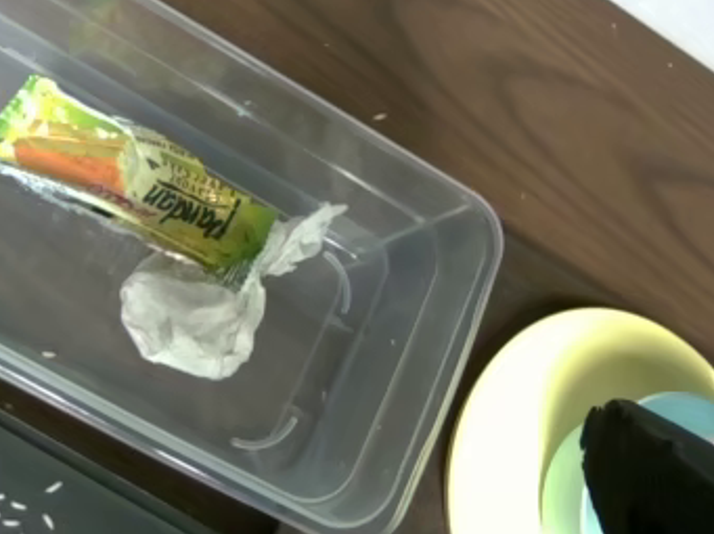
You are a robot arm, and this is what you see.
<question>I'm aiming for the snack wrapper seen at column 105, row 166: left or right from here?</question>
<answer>left</answer>
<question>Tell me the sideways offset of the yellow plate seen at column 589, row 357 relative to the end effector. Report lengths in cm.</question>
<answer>16.5 centimeters to the right</answer>
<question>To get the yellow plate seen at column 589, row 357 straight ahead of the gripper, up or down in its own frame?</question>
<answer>down</answer>
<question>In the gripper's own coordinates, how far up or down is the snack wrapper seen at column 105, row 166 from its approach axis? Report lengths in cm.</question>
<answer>4.7 centimeters down</answer>
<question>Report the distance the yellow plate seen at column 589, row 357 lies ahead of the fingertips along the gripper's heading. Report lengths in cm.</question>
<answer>21.2 centimeters</answer>
